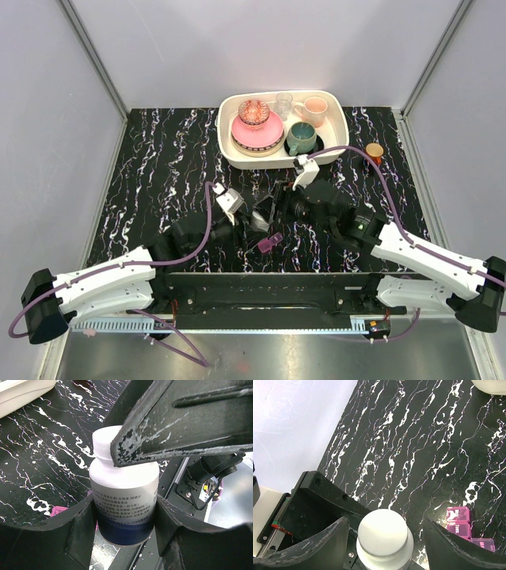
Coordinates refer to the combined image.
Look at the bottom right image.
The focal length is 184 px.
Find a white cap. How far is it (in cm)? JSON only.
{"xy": [382, 529], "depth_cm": 13.9}
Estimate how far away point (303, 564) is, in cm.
6.9
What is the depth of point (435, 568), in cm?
11.2
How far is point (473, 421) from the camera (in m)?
0.380
